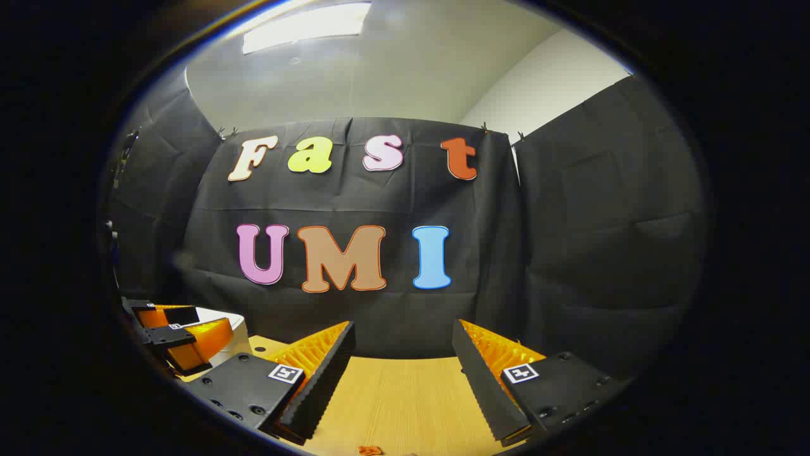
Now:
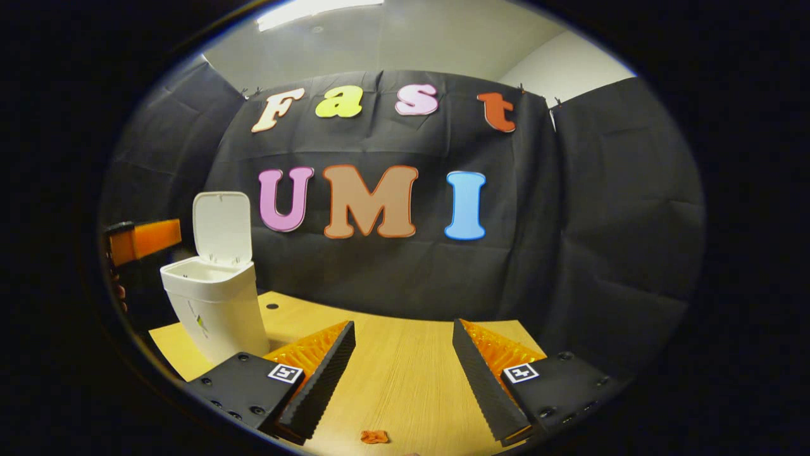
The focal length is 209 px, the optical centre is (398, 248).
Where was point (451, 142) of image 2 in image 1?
[415, 197]
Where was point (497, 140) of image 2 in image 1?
[459, 189]
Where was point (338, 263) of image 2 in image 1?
[318, 315]
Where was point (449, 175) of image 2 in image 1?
[414, 230]
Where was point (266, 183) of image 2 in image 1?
[244, 237]
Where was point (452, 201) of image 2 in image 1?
[418, 255]
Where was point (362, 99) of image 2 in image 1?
[332, 152]
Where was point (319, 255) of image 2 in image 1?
[299, 307]
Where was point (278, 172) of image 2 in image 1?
[255, 228]
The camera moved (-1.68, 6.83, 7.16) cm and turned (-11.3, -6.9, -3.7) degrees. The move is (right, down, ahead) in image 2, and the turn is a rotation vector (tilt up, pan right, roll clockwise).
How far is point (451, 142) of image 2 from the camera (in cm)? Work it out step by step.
In image 1: (415, 197)
Lens distortion: too large to triangulate
Depth by eye ≈ 69.8 cm
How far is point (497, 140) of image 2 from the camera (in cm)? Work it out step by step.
In image 1: (459, 189)
Lens distortion: too large to triangulate
Depth by eye ≈ 68.1 cm
